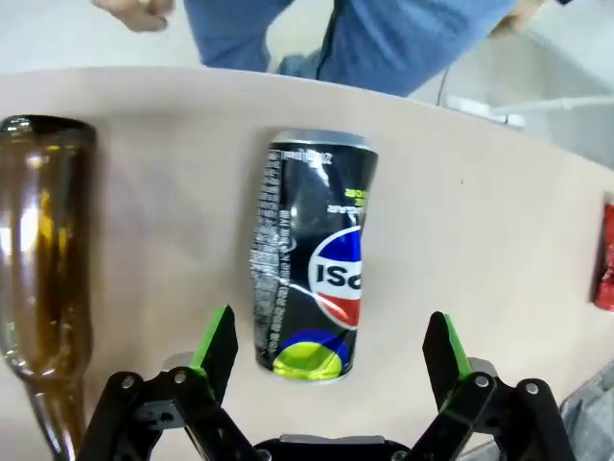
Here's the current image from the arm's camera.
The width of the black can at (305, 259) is 5cm.
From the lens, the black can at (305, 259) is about 15cm away.
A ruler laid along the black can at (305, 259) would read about 11cm.
